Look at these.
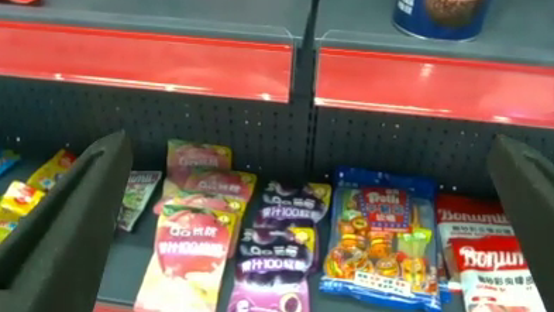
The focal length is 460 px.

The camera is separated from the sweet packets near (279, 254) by 654 mm.
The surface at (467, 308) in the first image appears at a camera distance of 603 mm.
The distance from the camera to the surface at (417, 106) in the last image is 321 mm.
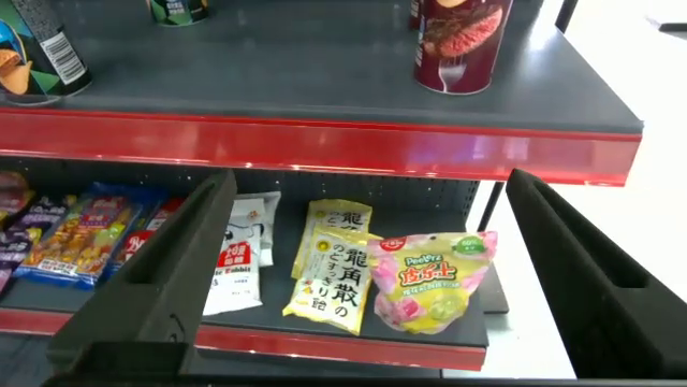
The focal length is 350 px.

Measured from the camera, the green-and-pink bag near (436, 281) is 521 mm away.
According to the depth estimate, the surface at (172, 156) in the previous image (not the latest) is 781 mm from the camera.
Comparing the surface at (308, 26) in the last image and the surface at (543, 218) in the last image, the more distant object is the surface at (308, 26) in the last image.
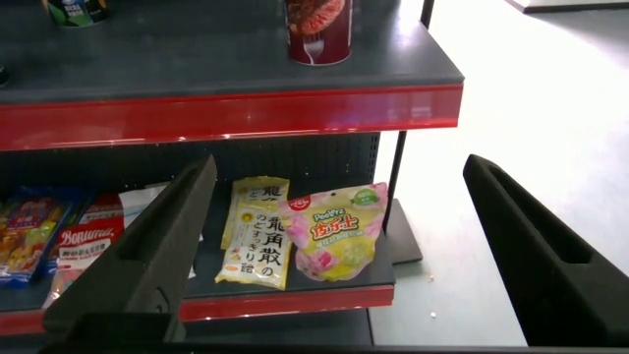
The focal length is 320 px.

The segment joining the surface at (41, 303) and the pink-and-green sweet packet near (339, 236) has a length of 557 mm.
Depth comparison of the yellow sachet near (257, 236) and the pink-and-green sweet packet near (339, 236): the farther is the yellow sachet.
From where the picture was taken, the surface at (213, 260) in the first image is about 632 mm away.
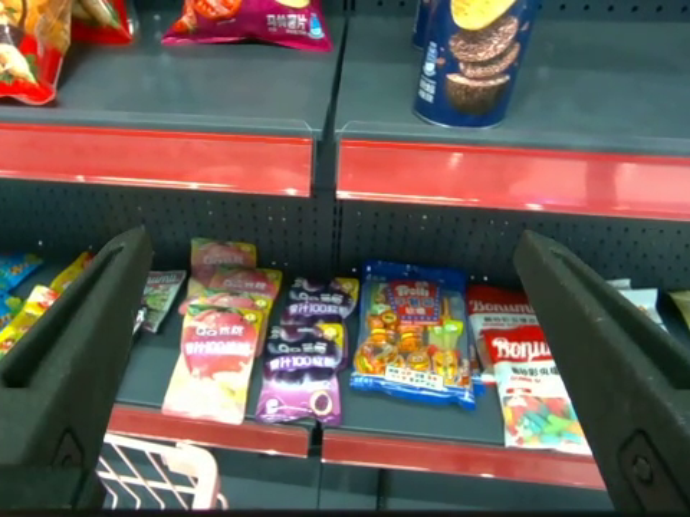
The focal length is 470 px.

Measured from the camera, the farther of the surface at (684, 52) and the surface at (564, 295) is the surface at (684, 52).
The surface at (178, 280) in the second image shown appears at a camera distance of 83 mm.
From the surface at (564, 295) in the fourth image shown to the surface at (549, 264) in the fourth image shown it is 9 mm.
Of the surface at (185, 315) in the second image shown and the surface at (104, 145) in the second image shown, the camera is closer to the surface at (185, 315) in the second image shown.
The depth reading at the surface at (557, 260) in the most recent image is 116 mm.
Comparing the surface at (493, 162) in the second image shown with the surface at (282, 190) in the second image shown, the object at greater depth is the surface at (282, 190) in the second image shown.
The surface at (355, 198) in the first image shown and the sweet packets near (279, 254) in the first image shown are 147 mm apart.
